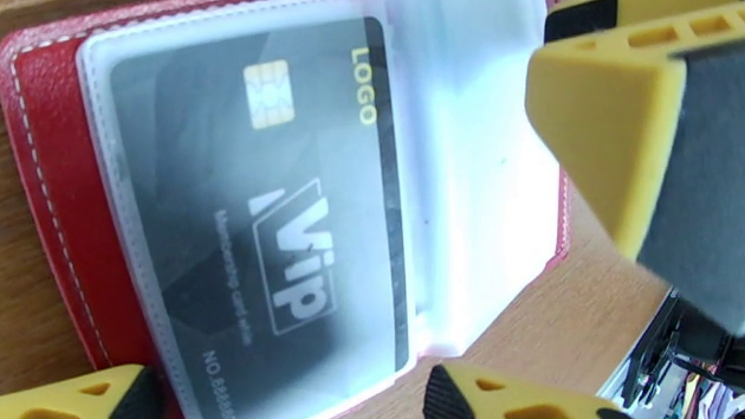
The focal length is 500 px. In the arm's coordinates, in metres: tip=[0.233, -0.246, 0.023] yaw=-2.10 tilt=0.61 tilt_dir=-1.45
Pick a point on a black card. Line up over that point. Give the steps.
Black card: at (256, 201)
Spot straight below the gripper: (298, 368)
Gap right in the image ≈ -0.009 m
Gap up in the image ≈ 0.037 m
Image right, in the arm's axes = (cos(yaw), sin(yaw)) = (cos(-2.10), sin(-2.10)) = (-0.505, -0.863)
Image up, in the arm's axes = (-sin(yaw), cos(yaw)) = (0.863, -0.505)
Move = gap right * image right + gap up * image up = -0.009 * (-0.505, -0.863) + 0.037 * (0.863, -0.505) = (0.036, -0.011) m
New position = tip + move = (0.233, -0.246) + (0.036, -0.011) = (0.269, -0.257) m
Length of the move = sqrt(0.036^2 + (-0.011)^2) = 0.038 m
Lined up before moving (within 0.02 m)? 0.038 >= 0.02, so no
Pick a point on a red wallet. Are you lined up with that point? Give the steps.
Red wallet: at (44, 154)
Spot straight below the gripper: (298, 368)
Gap right in the image ≈ -0.044 m
Gap up in the image ≈ 0.047 m
Image right, in the arm's axes = (cos(yaw), sin(yaw)) = (cos(-2.10), sin(-2.10)) = (-0.505, -0.863)
Image up, in the arm's axes = (-sin(yaw), cos(yaw)) = (0.863, -0.505)
Move = gap right * image right + gap up * image up = -0.044 * (-0.505, -0.863) + 0.047 * (0.863, -0.505) = (0.063, 0.014) m
New position = tip + move = (0.233, -0.246) + (0.063, 0.014) = (0.296, -0.232) m
Length of the move = sqrt(0.063^2 + 0.014^2) = 0.065 m
Lined up (within 0.02 m)? 0.065 >= 0.02, so no
